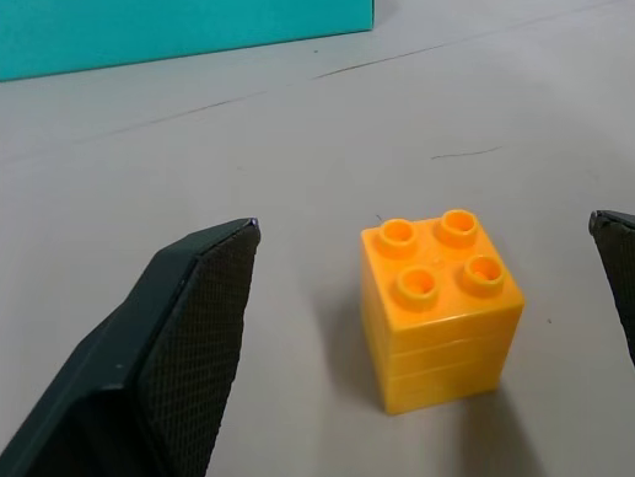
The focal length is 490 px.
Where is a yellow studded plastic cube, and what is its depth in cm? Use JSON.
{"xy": [442, 300], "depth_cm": 10.9}
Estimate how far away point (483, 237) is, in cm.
12.3
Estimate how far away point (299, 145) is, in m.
0.223
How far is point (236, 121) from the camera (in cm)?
24.1
